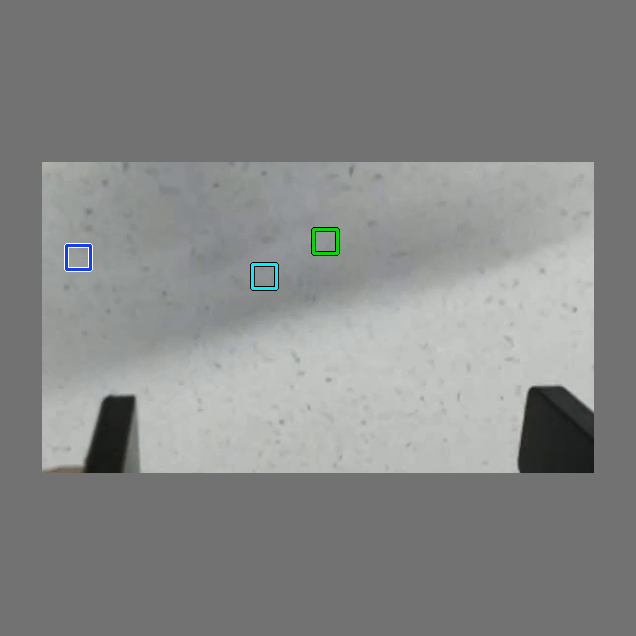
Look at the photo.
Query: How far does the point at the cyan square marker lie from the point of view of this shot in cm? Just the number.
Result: 23.6
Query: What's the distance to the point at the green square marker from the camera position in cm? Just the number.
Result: 22.9
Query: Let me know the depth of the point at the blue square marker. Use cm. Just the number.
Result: 21.8
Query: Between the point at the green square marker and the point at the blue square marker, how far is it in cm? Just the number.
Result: 7.8
